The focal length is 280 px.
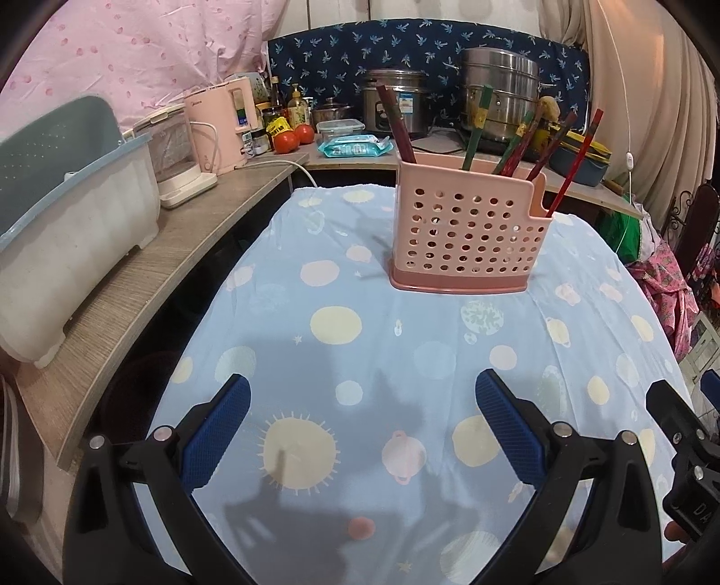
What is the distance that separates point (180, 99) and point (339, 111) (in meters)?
0.627

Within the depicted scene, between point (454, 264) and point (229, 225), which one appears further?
point (229, 225)

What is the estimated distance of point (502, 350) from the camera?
9.94 inches

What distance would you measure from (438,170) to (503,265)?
0.141 metres

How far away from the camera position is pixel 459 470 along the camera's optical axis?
0.174 meters

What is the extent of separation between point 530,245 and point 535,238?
0.010m

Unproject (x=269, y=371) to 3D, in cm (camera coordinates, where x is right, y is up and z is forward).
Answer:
(-8.6, -7.6, 24.6)

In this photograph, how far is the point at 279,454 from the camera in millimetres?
188

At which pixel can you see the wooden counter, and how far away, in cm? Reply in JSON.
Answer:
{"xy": [149, 266], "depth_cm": 31.5}

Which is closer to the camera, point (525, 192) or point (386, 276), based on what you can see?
point (525, 192)

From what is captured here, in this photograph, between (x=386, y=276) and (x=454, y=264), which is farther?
(x=386, y=276)

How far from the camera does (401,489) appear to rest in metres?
0.167

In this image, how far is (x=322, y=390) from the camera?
23.2 cm

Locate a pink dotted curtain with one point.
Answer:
(134, 49)

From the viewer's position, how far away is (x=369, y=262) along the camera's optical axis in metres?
0.360

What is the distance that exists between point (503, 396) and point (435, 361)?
0.167 metres

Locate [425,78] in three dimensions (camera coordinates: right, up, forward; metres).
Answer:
(0.227, 0.749, 0.737)

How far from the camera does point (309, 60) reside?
899 mm

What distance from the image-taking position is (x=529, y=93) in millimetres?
577
